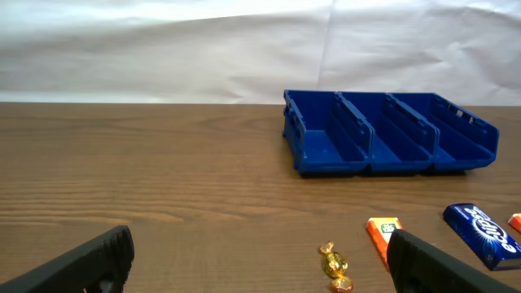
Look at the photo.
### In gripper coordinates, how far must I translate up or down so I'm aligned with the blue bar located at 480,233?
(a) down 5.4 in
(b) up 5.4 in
(a)

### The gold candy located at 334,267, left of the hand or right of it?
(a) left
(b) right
(b)

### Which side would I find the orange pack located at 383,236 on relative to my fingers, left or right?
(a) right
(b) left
(a)

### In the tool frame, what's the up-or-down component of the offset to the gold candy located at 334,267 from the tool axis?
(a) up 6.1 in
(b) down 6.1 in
(b)

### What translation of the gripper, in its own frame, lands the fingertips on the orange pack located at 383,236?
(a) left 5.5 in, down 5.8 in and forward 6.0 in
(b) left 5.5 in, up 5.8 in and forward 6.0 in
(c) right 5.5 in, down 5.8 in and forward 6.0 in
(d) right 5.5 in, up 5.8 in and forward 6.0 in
(c)

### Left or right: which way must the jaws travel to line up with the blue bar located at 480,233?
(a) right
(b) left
(a)

